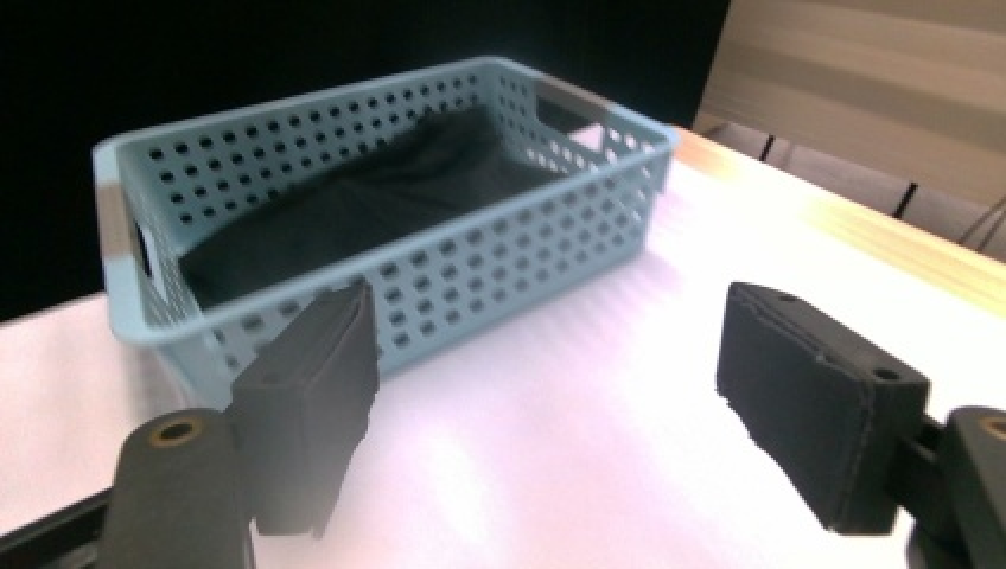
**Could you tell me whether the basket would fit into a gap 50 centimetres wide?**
Yes.

